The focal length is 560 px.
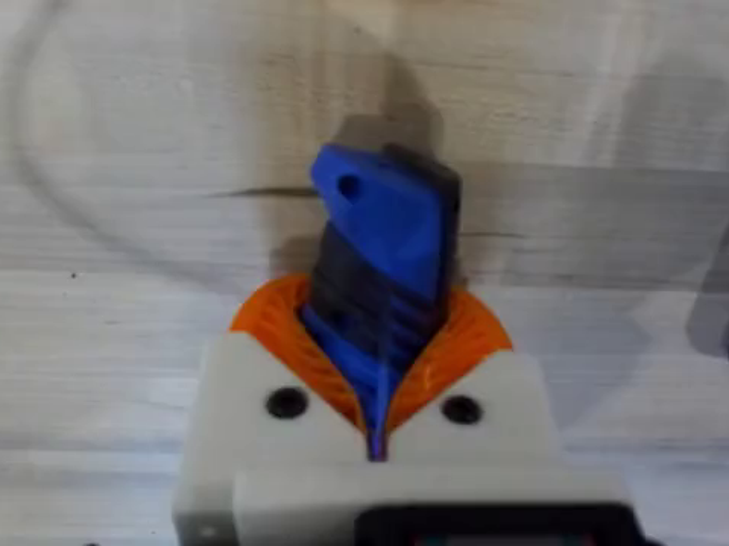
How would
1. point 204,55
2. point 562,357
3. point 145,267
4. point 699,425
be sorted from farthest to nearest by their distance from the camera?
point 699,425, point 562,357, point 145,267, point 204,55

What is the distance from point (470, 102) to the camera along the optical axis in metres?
0.175

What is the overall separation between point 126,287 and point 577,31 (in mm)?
172

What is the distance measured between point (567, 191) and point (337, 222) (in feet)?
0.263

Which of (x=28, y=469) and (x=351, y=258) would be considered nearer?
(x=351, y=258)

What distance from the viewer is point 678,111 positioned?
17.9cm

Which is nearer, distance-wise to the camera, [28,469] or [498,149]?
[498,149]

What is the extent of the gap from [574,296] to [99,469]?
21.1cm

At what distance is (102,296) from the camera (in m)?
0.201

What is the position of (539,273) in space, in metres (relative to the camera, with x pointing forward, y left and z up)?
(0.205, -0.064, 0.000)

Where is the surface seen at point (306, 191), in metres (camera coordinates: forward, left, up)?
(0.186, 0.020, 0.027)

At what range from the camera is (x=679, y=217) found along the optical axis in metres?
0.197

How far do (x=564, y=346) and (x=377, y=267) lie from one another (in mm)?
95

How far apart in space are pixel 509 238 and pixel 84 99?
146mm

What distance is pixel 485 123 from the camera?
17.8cm

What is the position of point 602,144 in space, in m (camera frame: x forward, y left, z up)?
(0.183, -0.078, 0.042)

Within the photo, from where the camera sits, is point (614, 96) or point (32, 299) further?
point (32, 299)

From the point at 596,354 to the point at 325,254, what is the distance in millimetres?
121

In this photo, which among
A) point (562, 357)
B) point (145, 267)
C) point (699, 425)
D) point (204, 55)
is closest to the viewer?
point (204, 55)

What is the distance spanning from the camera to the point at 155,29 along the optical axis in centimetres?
16.0

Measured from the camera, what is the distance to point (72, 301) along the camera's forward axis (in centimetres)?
20.2

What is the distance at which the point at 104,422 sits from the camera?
22.9 cm

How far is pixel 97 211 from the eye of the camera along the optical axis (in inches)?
7.31
